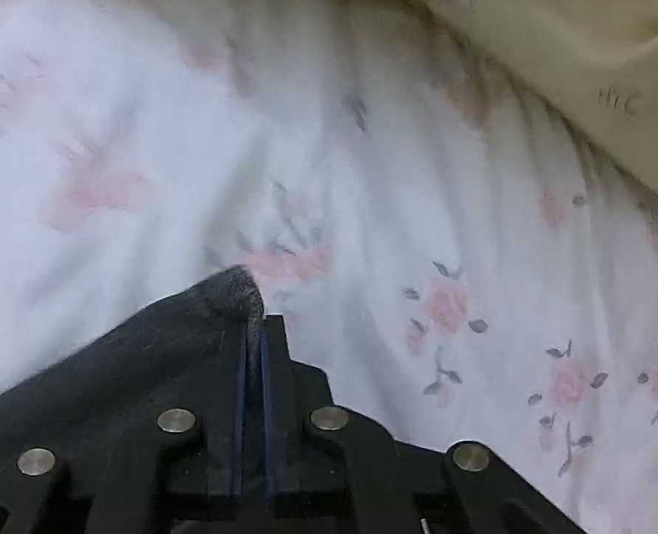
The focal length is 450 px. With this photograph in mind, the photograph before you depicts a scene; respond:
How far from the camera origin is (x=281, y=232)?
15.1 cm

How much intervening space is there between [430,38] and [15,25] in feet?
0.722

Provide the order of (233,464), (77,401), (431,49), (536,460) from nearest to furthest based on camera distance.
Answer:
(233,464) → (77,401) → (536,460) → (431,49)

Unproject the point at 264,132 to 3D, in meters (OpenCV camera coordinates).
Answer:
(-0.024, -0.050, 0.162)

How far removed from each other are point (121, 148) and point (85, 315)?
0.065 m

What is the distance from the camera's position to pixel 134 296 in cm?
13.9

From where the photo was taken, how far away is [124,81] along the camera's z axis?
16.4 centimetres

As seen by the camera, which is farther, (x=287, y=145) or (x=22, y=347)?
(x=287, y=145)

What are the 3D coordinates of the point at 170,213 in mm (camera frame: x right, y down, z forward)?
(-54, -18, 149)

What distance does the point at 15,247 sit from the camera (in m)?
0.138

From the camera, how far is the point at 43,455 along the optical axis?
0.199 ft

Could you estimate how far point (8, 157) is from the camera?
14.8 cm

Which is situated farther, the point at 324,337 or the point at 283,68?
the point at 283,68

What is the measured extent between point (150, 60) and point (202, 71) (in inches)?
1.00

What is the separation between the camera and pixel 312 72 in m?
0.177

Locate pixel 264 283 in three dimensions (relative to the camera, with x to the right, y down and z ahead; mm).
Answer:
(-21, 5, 146)

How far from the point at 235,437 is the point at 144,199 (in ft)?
0.339

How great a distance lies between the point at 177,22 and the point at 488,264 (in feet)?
0.562

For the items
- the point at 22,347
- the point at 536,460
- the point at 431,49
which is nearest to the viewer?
the point at 22,347

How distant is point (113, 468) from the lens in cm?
6.0

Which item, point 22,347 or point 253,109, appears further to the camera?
point 253,109

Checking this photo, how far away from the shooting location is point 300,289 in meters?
0.146

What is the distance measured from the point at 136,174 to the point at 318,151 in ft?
0.222
